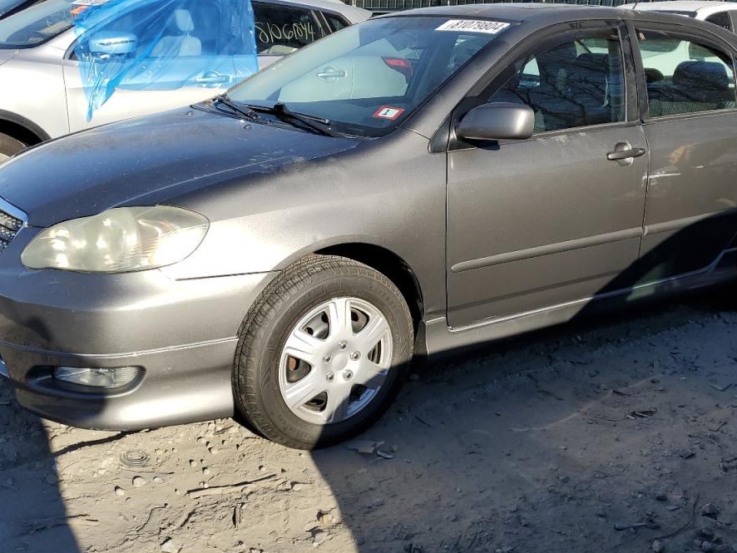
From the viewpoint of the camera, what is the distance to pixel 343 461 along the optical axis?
308 cm

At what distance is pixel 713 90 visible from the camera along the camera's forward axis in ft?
13.4

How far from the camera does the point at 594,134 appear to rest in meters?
3.55

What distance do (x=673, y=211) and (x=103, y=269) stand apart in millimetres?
2720

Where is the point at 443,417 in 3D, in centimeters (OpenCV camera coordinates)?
(33, 61, 340)

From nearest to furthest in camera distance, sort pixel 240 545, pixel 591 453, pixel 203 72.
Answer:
pixel 240 545 → pixel 591 453 → pixel 203 72

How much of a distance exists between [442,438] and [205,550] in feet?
3.50

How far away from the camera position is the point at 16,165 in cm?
340

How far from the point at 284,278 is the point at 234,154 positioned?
0.59 metres

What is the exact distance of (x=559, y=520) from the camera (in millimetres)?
2721

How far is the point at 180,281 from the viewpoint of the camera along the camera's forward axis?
2671 millimetres

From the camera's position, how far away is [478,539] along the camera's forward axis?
2636mm

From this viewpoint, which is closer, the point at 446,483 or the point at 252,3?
the point at 446,483

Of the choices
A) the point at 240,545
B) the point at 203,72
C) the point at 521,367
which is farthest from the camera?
the point at 203,72

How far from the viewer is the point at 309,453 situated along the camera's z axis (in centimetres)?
312

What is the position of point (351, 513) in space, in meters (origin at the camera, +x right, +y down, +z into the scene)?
(-0.06, 0.83, 2.78)

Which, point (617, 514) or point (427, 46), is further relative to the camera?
point (427, 46)

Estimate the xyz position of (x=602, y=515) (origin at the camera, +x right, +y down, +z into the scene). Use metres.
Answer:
(0.82, 0.84, 2.74)

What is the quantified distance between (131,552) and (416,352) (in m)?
1.32

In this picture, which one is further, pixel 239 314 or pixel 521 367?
pixel 521 367

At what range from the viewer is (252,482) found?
2.95 m

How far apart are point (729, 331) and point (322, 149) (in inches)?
106

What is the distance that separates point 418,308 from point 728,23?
6848 mm
